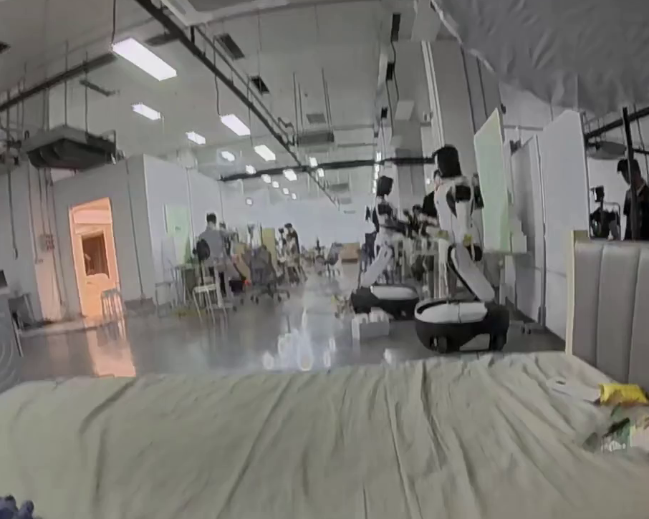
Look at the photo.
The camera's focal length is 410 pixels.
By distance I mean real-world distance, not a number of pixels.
Query: Between the spot at (647, 492) and the spot at (9, 281), how far is it? A rough figure will do. Write numbers in words.
Result: Eight hundred ninety-four centimetres
Query: Between the spot at (125, 280) and the spot at (377, 269), how far is it? A rough figure will do. Write numbers in words.
Result: Five hundred eight centimetres
Query: Between the spot at (201, 187) and the spot at (646, 386), how far is it? A rough figure will do. Write numbers in words.
Result: Seven hundred seventy-six centimetres
Query: If I'm looking through this camera, how far away is the spot at (377, 269)? A rough figure will do. Write numbers in words.
Result: Four hundred thirty centimetres
Query: how much behind the spot at (646, 386) is the spot at (201, 187)
A rough figure will do. Write numbers in words.
Result: Six hundred ninety-four centimetres
